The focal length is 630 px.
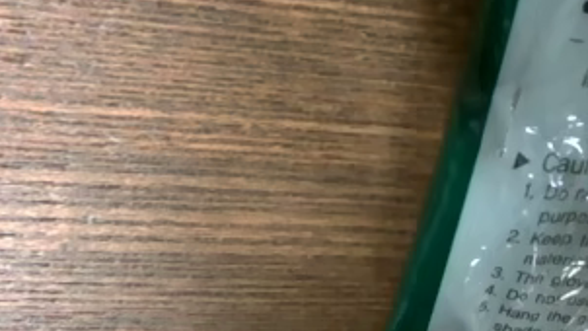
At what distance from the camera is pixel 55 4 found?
2.95 inches

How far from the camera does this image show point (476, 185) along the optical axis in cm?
7.9

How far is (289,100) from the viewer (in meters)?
0.079

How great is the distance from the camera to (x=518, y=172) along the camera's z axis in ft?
0.251

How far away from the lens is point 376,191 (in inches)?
3.31

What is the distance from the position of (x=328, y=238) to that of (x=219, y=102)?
0.078 feet

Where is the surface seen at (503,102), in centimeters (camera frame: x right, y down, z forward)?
(2.6, -0.8, 7.4)

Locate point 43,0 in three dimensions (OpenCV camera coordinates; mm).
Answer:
(-26, -18, 75)

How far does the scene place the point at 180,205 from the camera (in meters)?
0.085

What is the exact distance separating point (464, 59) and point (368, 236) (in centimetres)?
2.8

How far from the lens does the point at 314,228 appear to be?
0.087m

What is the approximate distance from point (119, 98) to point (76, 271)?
0.083ft

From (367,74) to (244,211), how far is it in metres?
0.024

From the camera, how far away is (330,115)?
8.0 cm

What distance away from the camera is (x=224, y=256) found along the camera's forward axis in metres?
0.089

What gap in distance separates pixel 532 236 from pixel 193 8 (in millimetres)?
50

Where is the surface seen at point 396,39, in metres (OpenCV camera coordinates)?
(0.012, -0.015, 0.075)

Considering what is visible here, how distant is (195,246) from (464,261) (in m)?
0.036
